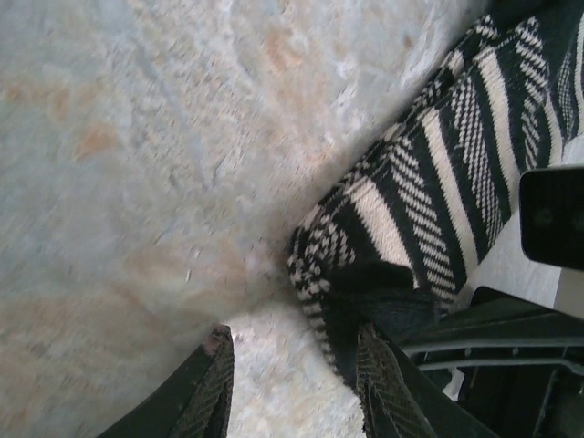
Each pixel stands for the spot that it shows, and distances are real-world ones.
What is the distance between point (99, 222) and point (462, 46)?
138 millimetres

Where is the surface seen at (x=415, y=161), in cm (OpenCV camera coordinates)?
(4.3, -2.0, 12.3)

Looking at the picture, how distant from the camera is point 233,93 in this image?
87 mm

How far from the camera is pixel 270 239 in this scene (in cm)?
10.1

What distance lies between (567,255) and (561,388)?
56 millimetres

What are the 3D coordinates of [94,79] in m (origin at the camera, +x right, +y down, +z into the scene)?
(-0.038, -0.028, 0.069)

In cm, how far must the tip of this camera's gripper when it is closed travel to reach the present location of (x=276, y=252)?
2.6

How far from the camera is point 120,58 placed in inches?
2.80

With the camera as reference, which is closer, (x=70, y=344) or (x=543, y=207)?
(x=70, y=344)

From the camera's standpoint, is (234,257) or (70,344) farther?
(234,257)

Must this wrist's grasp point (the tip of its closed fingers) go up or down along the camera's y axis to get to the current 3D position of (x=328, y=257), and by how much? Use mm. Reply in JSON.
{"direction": "up", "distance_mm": 22}

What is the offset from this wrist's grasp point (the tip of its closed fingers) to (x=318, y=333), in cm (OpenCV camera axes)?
(0.7, 0.3, 1.7)

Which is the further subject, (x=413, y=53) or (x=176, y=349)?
(x=413, y=53)

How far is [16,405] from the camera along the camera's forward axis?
7.1 cm

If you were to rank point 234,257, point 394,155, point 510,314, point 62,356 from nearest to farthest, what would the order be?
point 62,356, point 234,257, point 394,155, point 510,314

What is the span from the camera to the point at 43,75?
0.211ft

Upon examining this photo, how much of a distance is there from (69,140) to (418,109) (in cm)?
10.7

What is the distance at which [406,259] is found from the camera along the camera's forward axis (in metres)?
0.129

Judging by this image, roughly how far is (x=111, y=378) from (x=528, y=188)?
0.178 metres

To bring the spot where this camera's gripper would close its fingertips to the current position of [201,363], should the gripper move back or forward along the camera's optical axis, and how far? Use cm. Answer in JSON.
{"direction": "back", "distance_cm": 2.4}

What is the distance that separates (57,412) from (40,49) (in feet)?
0.238

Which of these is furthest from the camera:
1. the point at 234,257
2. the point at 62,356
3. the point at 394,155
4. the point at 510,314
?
the point at 510,314

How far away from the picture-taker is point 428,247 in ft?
0.448

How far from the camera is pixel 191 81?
0.264 ft

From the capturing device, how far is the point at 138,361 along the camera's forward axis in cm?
8.4

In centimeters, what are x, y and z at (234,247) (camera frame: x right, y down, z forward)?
(-1.5, 0.7, 9.5)

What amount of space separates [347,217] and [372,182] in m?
0.014
